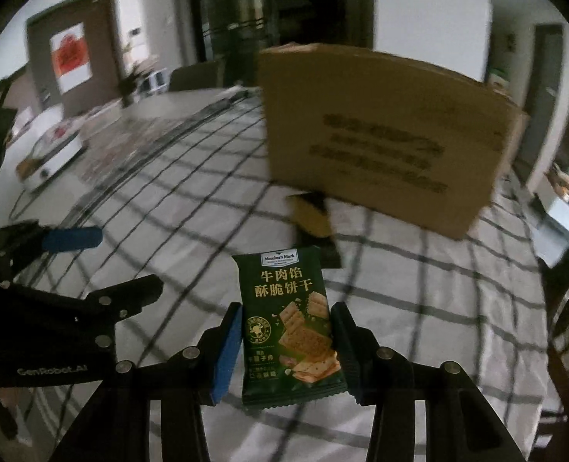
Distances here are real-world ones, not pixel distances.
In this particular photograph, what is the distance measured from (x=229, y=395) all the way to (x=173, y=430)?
98 mm

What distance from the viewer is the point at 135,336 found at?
0.147 m

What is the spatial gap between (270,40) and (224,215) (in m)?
1.622

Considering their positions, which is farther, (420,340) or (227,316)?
(420,340)

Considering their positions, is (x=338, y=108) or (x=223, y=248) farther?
(x=223, y=248)

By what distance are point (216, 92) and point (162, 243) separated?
0.682 meters

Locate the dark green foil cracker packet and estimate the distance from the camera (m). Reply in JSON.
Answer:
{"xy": [290, 321], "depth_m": 0.107}

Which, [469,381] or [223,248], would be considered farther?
[223,248]

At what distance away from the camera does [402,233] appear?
8.14 inches

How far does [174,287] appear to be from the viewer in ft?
0.589

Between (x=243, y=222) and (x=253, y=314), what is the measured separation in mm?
129

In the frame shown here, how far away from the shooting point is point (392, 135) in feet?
0.544

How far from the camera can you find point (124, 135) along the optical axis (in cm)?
50.3

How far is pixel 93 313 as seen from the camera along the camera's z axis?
71mm

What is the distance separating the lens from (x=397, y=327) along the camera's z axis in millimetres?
147

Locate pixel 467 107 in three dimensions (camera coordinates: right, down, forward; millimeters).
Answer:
(129, -90, 114)

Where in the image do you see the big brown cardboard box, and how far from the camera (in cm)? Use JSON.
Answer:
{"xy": [384, 140], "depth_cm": 17.2}

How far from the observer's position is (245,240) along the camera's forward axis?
0.212 meters

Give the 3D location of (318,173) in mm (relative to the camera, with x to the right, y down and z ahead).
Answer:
(34, -58, 232)
